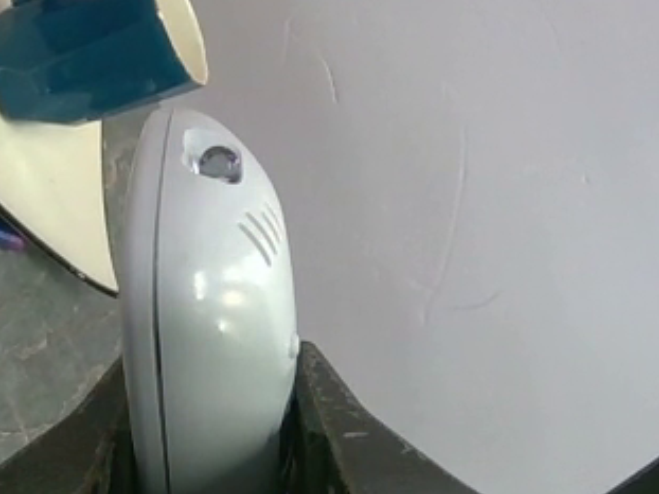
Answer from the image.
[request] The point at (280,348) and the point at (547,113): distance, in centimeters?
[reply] 74.9cm
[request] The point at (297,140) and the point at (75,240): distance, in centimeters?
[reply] 38.3cm
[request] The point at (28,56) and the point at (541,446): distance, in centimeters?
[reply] 59.6cm
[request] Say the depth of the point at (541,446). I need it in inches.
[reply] 31.8in
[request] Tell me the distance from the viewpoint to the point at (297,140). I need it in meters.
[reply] 0.833m
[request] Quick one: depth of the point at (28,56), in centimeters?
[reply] 43.2cm
